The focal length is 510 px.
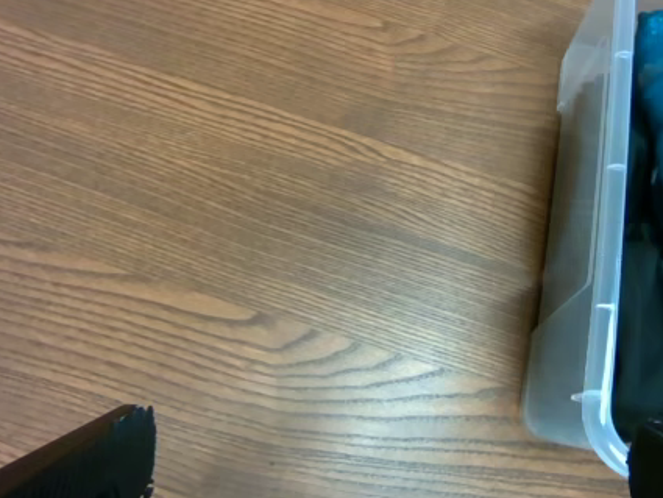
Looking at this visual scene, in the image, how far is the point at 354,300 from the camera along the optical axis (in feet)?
1.195

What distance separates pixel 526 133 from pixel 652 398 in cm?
24.5

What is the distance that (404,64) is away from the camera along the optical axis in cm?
43.9

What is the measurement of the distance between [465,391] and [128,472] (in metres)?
0.289

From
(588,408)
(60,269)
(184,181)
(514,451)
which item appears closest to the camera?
(588,408)

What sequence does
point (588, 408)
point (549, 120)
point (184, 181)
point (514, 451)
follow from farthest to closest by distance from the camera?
point (549, 120) → point (184, 181) → point (514, 451) → point (588, 408)

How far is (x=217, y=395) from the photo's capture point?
34.0 cm

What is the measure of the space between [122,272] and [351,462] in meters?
0.201

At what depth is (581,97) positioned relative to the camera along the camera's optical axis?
14.43 inches

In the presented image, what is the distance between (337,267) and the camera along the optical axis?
37.3 centimetres

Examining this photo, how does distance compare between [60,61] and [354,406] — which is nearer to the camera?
[354,406]

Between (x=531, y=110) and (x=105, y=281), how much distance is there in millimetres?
363

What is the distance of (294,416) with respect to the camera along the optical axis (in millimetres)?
337

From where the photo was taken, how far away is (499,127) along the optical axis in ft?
1.381

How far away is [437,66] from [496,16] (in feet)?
0.293

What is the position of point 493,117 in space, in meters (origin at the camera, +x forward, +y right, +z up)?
(0.424, 0.140, 0.113)

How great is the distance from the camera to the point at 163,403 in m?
0.338

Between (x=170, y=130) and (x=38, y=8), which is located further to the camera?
(x=38, y=8)

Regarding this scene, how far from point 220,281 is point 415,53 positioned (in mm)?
259

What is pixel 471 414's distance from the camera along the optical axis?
339 millimetres

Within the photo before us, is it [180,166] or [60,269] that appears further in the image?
[180,166]

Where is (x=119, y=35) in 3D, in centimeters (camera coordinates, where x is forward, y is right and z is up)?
(43.7, -17.0, 17.4)

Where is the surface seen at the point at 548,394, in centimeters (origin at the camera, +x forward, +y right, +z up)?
(29.4, 13.2, -8.9)
